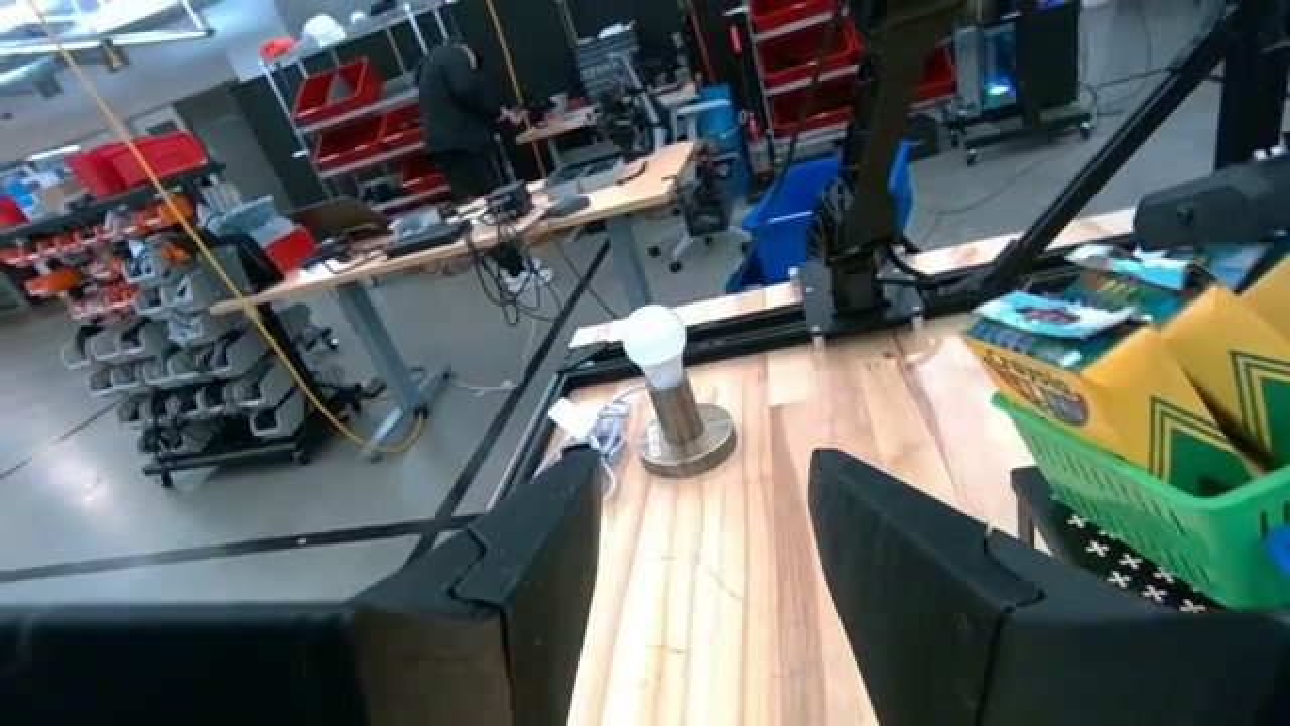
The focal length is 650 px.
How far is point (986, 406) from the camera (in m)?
0.569
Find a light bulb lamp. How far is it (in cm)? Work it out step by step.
Position in the image: (688, 440)
Edge pixels: (627, 319), (702, 470)
Size in pixels = √((702 - 627)² + (470 - 319)²) = 169 px
True size ≈ 15.8 cm
Distance from the camera = focal length × true size / size in pixels = 650 × 15.8 / 169 = 60.8 cm
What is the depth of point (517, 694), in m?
0.064
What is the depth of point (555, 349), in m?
3.137
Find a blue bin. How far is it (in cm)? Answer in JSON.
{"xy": [781, 224], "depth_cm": 191.3}
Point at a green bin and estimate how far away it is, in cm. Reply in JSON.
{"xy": [1198, 533], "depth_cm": 21.5}
